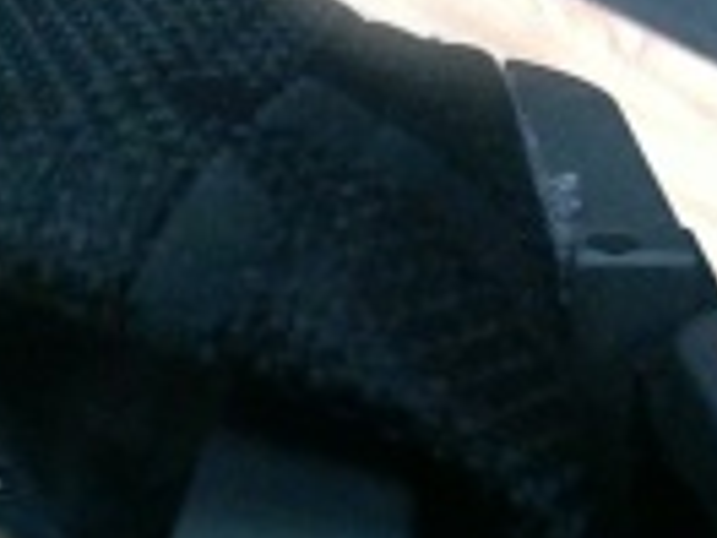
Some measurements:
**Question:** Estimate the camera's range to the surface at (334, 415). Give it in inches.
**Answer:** About 2.7 inches.

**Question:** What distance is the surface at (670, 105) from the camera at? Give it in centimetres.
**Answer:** About 48.1 centimetres.

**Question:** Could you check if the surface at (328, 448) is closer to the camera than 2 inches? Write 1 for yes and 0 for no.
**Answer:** 0

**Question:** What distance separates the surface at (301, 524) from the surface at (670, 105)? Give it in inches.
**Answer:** About 17.6 inches.

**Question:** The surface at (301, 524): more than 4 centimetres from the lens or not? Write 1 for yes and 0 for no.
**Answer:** 1

